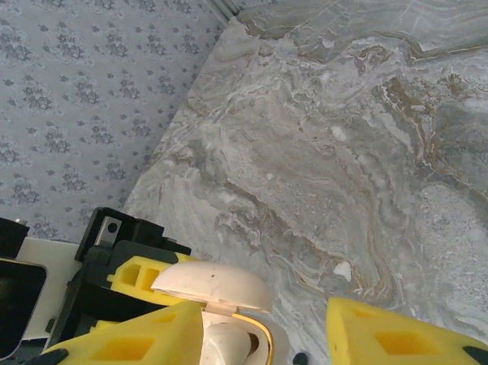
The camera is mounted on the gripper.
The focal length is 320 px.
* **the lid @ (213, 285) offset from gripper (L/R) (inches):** left by 0.7
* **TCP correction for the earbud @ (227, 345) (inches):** left by 0.5, then down by 0.9
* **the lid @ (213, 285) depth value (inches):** 4.5
